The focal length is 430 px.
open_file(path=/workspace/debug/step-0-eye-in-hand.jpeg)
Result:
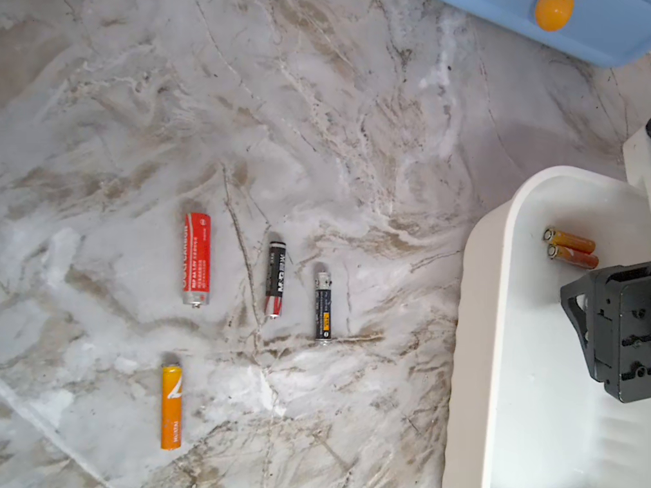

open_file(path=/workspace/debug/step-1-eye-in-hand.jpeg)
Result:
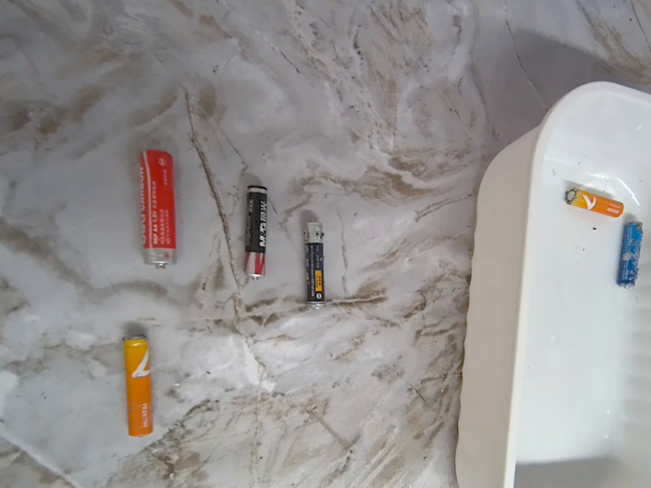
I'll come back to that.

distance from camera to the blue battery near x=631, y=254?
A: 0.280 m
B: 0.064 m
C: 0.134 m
A: 0.280 m
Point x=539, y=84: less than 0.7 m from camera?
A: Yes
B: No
A: Yes
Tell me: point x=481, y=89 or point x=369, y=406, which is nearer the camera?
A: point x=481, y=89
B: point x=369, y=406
B: point x=369, y=406
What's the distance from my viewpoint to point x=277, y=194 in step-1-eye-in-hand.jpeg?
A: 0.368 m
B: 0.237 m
B: 0.237 m
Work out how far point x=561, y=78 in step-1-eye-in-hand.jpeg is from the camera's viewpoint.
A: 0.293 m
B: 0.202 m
A: 0.293 m
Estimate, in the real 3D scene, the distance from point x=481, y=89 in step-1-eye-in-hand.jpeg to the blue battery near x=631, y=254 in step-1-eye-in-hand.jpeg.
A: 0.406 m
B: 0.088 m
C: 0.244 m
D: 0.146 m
D: 0.146 m
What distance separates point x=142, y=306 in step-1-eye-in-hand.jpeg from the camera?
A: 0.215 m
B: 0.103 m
A: 0.215 m
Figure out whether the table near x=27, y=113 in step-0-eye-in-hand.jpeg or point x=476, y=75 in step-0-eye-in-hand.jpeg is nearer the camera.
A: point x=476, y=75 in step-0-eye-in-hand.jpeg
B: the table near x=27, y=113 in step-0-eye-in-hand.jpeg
B: the table near x=27, y=113 in step-0-eye-in-hand.jpeg
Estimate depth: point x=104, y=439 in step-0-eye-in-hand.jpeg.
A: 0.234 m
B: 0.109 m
A: 0.234 m
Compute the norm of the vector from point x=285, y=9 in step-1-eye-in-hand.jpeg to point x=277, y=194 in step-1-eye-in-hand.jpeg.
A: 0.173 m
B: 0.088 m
B: 0.088 m
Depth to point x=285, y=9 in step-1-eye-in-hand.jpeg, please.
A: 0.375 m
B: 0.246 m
B: 0.246 m
